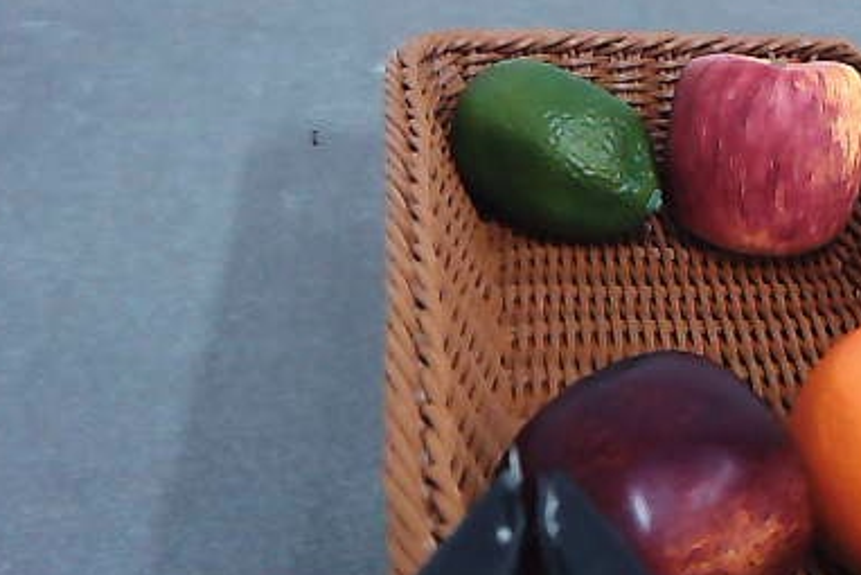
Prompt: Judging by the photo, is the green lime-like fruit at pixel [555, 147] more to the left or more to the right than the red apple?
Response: left

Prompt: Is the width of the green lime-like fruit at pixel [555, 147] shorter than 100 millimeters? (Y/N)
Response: Y

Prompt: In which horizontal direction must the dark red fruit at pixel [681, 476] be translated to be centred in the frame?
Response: left

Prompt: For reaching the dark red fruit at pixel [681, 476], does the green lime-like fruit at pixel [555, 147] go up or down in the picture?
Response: down

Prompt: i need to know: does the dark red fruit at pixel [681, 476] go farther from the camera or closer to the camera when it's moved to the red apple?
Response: farther

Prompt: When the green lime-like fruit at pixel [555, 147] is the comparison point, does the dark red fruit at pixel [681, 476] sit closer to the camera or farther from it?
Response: closer

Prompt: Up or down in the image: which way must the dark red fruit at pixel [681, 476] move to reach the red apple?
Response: up

